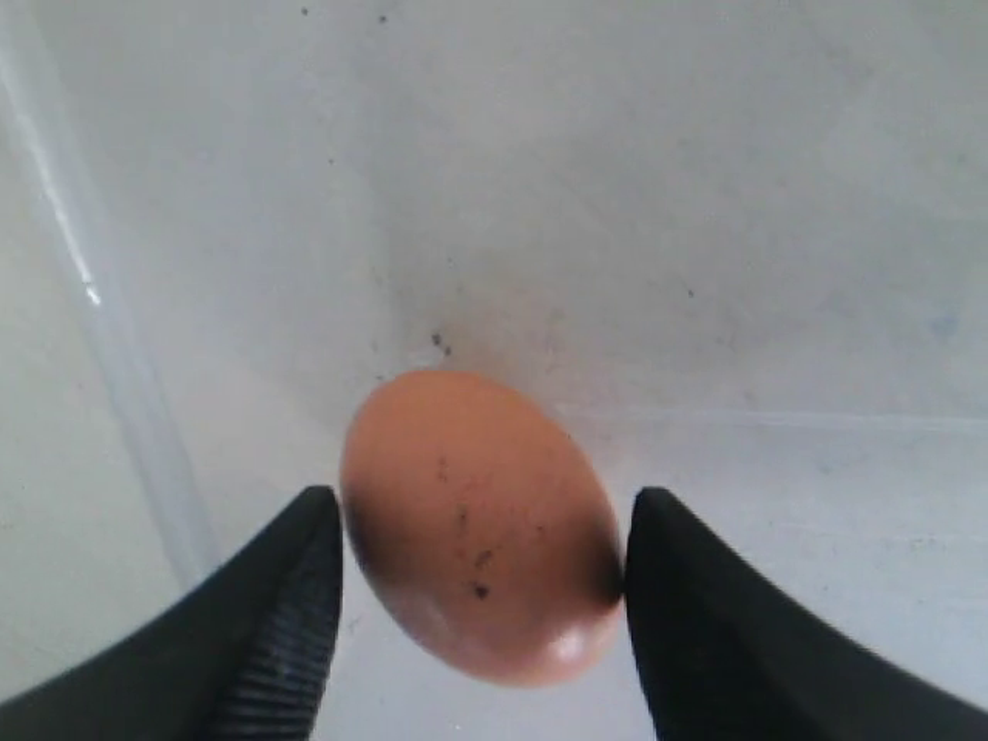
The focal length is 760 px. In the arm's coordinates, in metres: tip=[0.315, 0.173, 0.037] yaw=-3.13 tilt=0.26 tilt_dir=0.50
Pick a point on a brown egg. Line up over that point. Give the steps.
Brown egg: at (477, 524)
Spot straight below the gripper: (488, 540)
Offset right in the picture: about -0.001 m
Offset up in the picture: about 0.007 m
Picture right, in the arm's axes = (cos(yaw), sin(yaw)) = (cos(-3.13), sin(-3.13)) = (-1.000, -0.012)
Picture up, in the arm's axes = (-sin(yaw), cos(yaw)) = (0.012, -1.000)
Move = offset right * picture right + offset up * picture up = -0.001 * (-1.000, -0.012) + 0.007 * (0.012, -1.000) = (0.001, -0.007) m
Target = tip + move = (0.315, 0.173) + (0.001, -0.007) = (0.316, 0.166) m
Length of the move = sqrt(0.001^2 + (-0.007)^2) = 0.007 m
Lined up before moving (within 0.02 m)? 0.007 < 0.02, so yes
